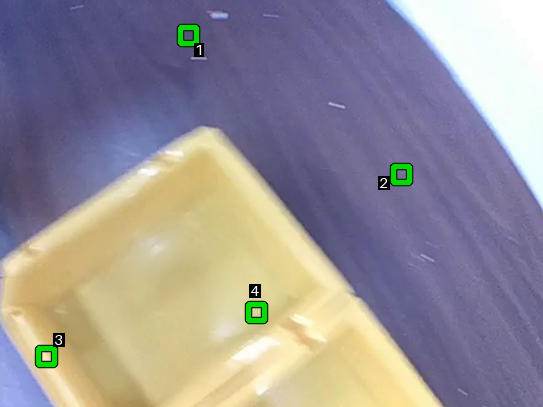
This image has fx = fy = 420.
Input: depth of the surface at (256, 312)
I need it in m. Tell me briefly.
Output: Around 0.268 m.
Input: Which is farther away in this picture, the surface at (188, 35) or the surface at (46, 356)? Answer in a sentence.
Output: My answer is the surface at (188, 35).
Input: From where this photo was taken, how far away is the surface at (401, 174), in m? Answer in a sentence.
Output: The camera is 0.318 m from the surface at (401, 174).
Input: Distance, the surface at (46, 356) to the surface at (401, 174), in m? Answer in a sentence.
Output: It's about 0.279 m.
